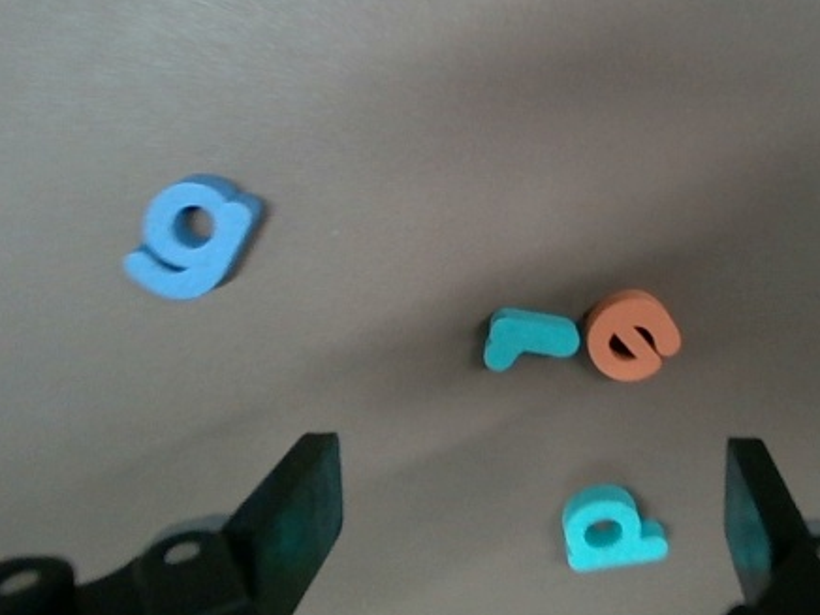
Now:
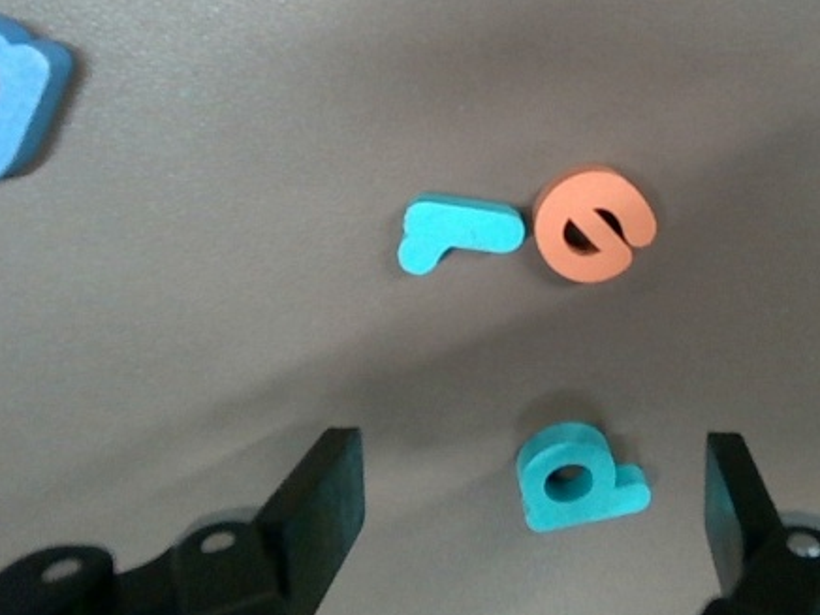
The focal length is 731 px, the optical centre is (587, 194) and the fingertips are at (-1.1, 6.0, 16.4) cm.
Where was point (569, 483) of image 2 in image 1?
[603, 533]
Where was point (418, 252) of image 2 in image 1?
[499, 355]
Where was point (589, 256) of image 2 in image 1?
[628, 362]
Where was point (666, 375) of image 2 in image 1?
[685, 451]
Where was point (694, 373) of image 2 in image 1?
[708, 451]
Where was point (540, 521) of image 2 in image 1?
[579, 562]
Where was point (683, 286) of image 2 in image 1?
[701, 385]
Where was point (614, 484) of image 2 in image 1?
[639, 536]
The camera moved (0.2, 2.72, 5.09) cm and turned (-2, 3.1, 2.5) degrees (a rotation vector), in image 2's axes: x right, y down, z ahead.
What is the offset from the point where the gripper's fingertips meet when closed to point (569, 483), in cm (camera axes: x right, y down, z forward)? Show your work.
Match in image 1: (603, 533)
Lens distortion: small, but the point shifts too little to triangulate reliably
Depth ~ 18.4 cm
Right of the camera = (x - centre x) * depth / focal length = (569 - 587) * 18.4 / 731 = -0.5 cm
Down from the camera = (y - centre y) * depth / focal length = (483 - 194) * 18.4 / 731 = 7.3 cm
From the fingertips = (right, down, depth) - fingertips = (-0.5, 7.3, 18.4) - (-1.1, 6.0, 16.4) = (0.6, 1.3, 2.0) cm
Would the fingertips close on that exact spot? no
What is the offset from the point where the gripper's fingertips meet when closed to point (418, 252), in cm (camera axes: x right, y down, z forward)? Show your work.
Match in image 1: (499, 355)
Lens distortion: small
Without the rotation = (499, 355) rotated by (2, -3.1, -2.5) degrees = (466, 334)
Disparity in y = 334 - 252 = 82 px
Pixels from centre = 334 - 194 = 140 px
Depth = (focal length * move down - pixels from centre * move ahead) / disparity = (731 * 2.72 - 140 * 5.09) / 82 = (1988.32 - 712.6) / 82 = 1275.72 / 82 = 15.6 cm
Right of the camera = (x - centre x) * depth / focal length = (418 - 587) * 15.6 / 731 = -3.6 cm
Down from the camera = (y - centre y) * depth / focal length = (252 - 194) * 15.6 / 731 = 1.2 cm
From the fingertips = (right, down, depth) - fingertips = (-3.6, 1.2, 15.6) - (-1.1, 6.0, 16.4) = (-2.5, -4.8, -0.8) cm
Would the fingertips close on that exact spot? no
